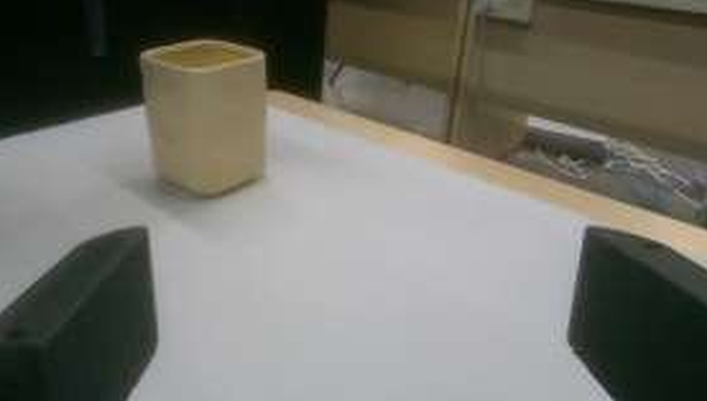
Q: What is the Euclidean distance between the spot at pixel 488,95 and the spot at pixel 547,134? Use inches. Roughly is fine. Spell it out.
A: Twenty-six inches.
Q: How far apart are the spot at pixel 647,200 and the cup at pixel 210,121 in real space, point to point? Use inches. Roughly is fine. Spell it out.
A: Seventy-six inches.
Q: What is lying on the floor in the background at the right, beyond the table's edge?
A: Cables
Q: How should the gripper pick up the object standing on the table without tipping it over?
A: Close the jaws gently on two opposite sides, then lift it straight up.
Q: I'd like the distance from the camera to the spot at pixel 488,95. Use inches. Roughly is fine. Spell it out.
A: Seventy-one inches.
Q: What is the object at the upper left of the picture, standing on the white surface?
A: A pale yellow square cup
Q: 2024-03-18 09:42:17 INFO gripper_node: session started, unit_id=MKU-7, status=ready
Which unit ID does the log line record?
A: MKU-7
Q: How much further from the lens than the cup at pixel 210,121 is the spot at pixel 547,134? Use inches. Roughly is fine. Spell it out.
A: Seventy-six inches.
